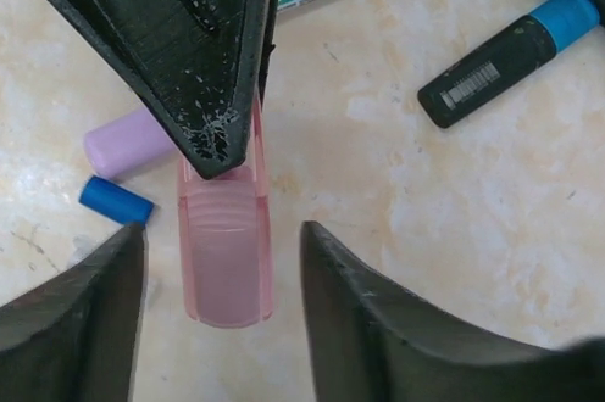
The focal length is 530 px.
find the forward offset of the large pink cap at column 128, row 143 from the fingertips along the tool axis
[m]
Approx. 0.078 metres.

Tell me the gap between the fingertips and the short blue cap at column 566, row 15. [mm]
235 millimetres away.

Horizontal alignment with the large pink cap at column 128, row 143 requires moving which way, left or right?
I'm going with left.

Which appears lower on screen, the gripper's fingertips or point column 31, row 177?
In the 2D image, the gripper's fingertips appear lower than point column 31, row 177.

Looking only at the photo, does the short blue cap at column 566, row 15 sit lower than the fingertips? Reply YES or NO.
NO.

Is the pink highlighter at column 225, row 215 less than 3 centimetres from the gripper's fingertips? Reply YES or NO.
YES

